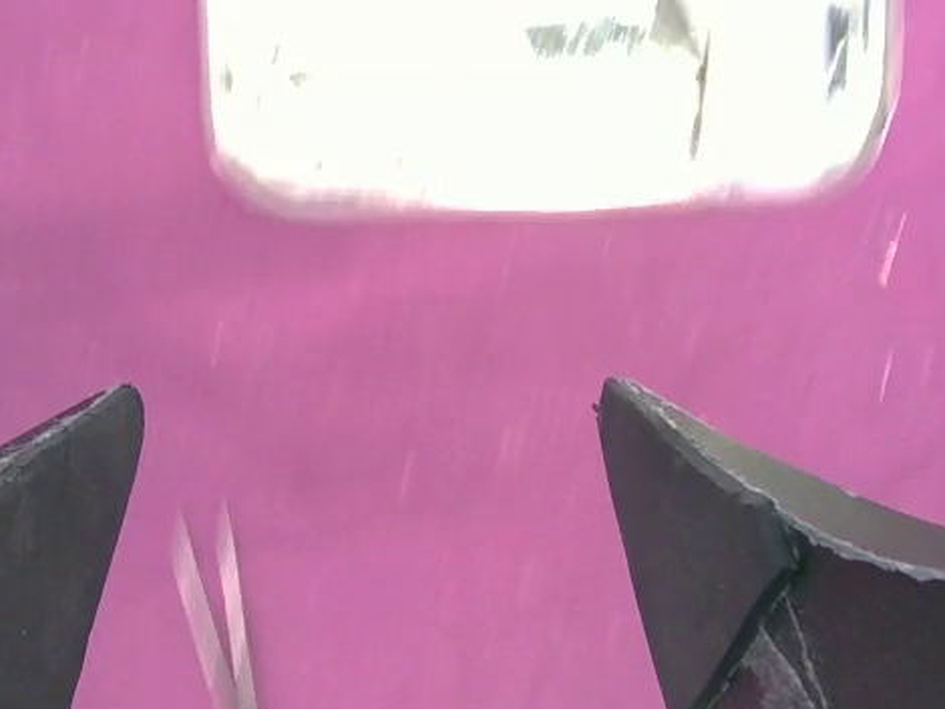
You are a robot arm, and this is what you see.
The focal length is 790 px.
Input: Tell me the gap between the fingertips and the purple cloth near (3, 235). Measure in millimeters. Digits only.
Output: 178
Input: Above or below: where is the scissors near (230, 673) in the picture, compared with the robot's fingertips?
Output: below
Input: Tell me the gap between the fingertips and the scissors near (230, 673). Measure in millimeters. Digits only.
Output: 195
